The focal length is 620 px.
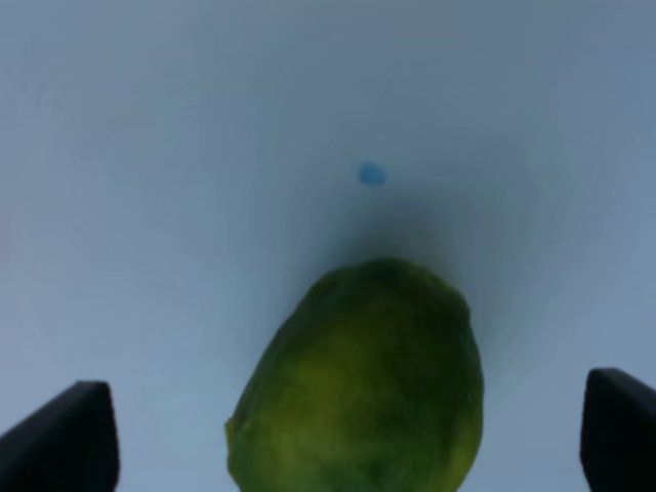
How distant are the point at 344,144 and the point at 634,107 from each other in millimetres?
83

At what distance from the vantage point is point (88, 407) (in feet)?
0.35

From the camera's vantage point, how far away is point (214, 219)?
203 mm

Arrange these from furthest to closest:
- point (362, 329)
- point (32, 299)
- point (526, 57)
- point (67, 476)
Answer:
point (32, 299)
point (526, 57)
point (362, 329)
point (67, 476)

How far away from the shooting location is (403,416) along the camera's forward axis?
0.449ft

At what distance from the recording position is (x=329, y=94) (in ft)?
0.62

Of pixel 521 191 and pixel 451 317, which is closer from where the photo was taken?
pixel 451 317

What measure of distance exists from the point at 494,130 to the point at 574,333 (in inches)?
2.69

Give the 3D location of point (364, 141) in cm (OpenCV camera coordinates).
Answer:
(1.2, -3.3, 19.0)

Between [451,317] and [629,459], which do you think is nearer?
[629,459]

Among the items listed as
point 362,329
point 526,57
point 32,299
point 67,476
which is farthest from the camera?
point 32,299

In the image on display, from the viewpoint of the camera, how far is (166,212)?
0.20m

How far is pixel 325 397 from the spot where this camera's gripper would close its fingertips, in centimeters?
1.8

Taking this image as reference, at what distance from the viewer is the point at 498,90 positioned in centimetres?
18.1

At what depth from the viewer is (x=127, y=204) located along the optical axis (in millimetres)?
206

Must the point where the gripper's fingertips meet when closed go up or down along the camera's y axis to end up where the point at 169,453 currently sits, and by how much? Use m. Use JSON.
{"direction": "down", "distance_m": 0.044}

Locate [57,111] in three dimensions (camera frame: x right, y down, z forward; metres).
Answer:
(-0.087, -0.045, 0.202)

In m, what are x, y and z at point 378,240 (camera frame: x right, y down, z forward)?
(0.017, -0.003, 0.197)

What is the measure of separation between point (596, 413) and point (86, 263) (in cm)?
16.7

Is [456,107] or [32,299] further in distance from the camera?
[32,299]

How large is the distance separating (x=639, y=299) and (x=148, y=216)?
0.16 meters

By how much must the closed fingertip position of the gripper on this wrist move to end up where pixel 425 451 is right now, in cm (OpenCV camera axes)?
(1.7, 1.4, 1.8)

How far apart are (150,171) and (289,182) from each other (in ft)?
0.15

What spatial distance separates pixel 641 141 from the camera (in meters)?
0.18

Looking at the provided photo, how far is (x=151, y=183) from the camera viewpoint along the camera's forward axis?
0.20 metres

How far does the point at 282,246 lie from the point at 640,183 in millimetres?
109

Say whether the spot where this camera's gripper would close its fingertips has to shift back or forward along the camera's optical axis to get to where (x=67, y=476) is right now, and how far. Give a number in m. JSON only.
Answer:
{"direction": "back", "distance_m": 0.020}
